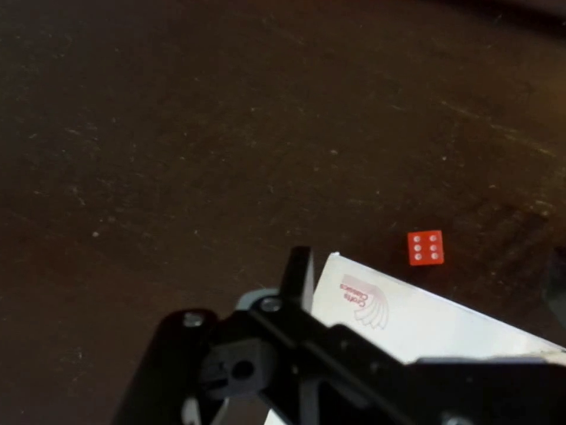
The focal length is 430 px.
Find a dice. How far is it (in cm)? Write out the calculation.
Location: (424, 241)
Edge pixels: (409, 249), (442, 246)
Size in pixels = sqrt((442 - 409)^2 + (249 - 246)^2) = 33 px
True size ≈ 1.5 cm
Depth = focal length * true size / size in pixels = 430 * 1.5 / 33 = 19.5 cm
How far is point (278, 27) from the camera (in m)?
0.23
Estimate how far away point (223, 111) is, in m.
0.23
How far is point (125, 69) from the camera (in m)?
0.24
